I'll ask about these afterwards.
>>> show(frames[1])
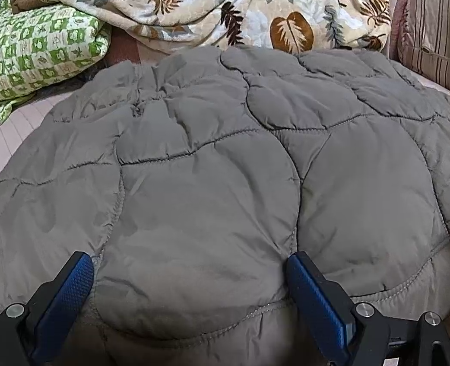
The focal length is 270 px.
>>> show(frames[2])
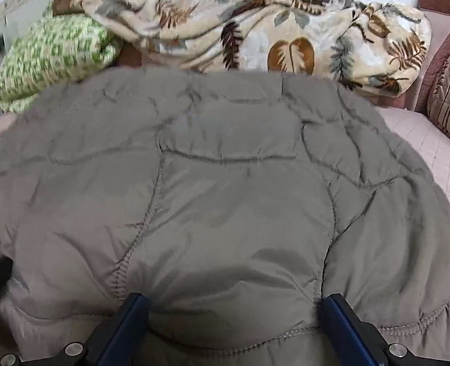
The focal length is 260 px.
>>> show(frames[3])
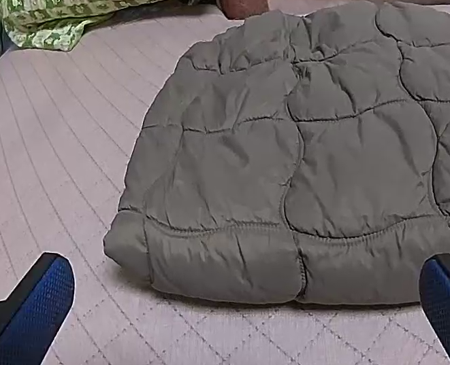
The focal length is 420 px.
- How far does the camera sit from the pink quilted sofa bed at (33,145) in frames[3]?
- 533 mm
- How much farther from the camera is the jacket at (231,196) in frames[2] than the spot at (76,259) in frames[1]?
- 31 mm
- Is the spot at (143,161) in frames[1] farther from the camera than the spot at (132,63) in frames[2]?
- no
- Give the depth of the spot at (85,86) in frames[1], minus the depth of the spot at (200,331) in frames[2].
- 159 mm
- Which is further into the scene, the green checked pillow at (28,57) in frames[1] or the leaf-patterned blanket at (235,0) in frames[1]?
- the leaf-patterned blanket
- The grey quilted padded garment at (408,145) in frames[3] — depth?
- 261 mm
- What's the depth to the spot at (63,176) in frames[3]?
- 463 mm
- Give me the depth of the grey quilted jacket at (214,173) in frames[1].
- 134 mm
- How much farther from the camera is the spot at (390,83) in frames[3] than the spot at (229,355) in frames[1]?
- 214 mm
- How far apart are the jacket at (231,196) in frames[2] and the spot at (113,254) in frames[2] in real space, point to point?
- 62 mm
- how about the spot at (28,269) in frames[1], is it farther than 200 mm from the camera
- no
